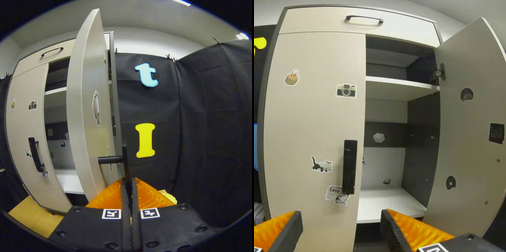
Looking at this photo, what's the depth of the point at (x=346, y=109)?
15.1 inches
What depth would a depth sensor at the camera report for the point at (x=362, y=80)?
15.6 inches
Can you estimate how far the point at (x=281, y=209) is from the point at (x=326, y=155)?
8.9 inches
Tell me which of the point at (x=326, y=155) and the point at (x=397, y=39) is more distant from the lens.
the point at (x=397, y=39)
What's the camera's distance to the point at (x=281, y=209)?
13.0 inches
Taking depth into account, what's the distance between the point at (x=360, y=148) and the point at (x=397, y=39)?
14.9 inches
